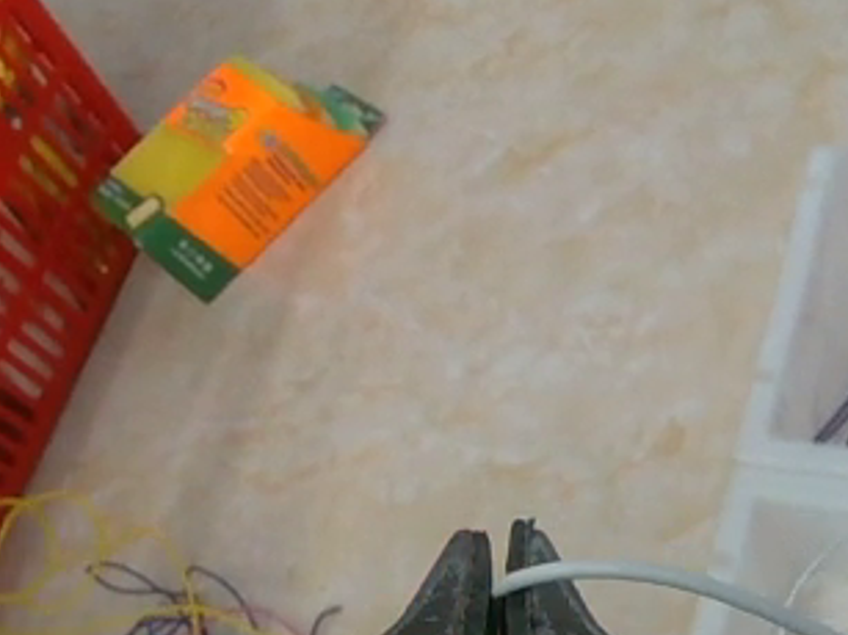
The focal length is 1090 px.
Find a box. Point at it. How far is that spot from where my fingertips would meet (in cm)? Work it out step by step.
Where the fingertips would meet: pixel (503, 551), depth ≈ 14.9 cm
Box: pixel (249, 147), depth ≈ 61.4 cm
Forward = object depth − fingertip depth = 61.4 − 14.9 = 46.5 cm
Right of the fingertips ≈ -15.5 cm
Down from the fingertips ≈ -16.6 cm
Straight-line distance = √(forward² + right² + down²) = √(46.5² + (-15.5)² + (-16.6)²) = 51.7 cm
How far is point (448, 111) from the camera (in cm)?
65.5
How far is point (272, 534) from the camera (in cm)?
55.4
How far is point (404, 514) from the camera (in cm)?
52.7
